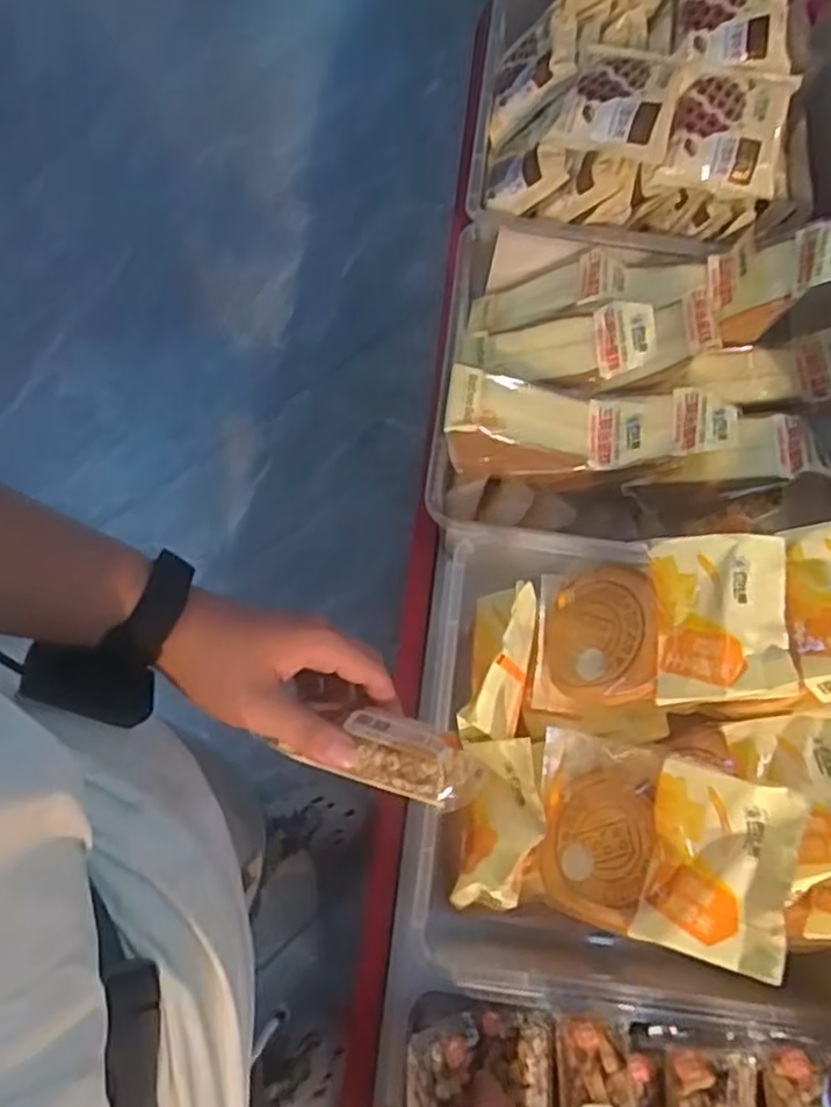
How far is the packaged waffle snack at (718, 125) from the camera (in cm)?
68.4
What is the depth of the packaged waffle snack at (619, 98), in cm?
68.0
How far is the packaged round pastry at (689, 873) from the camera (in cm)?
49.4
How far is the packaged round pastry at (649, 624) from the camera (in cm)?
54.5
